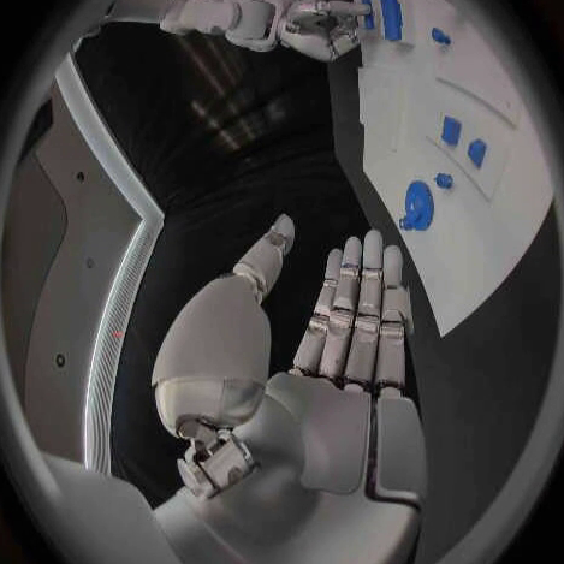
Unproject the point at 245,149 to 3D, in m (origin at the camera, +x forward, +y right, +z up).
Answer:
(1.035, -0.266, 0.773)

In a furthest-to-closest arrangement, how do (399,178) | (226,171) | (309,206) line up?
(226,171)
(309,206)
(399,178)

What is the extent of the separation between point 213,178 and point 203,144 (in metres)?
0.285

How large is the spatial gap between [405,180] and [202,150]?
135.7 centimetres

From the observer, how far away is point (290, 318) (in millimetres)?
667

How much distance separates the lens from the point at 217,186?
1278 mm

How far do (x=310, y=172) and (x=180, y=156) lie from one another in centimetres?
106.7

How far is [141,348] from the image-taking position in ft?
3.295

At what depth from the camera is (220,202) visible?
3.858ft

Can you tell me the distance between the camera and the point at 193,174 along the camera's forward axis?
1.219 meters

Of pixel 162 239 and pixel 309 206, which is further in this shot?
pixel 162 239

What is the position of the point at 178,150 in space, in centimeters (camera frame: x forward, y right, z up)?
(101.5, -84.2, 84.9)

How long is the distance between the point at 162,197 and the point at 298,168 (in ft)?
4.967

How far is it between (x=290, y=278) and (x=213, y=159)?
102.6cm

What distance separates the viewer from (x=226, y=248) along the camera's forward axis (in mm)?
965

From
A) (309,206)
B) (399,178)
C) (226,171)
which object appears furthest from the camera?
(226,171)

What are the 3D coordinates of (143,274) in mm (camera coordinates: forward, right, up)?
(1363, -1450, 58)

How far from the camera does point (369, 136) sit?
0.837ft

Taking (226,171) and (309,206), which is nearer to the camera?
(309,206)

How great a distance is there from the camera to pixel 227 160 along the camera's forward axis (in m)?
1.108

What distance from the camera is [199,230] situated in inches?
45.80

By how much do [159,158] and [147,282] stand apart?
92.8 centimetres

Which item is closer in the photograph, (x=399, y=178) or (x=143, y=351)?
(x=399, y=178)
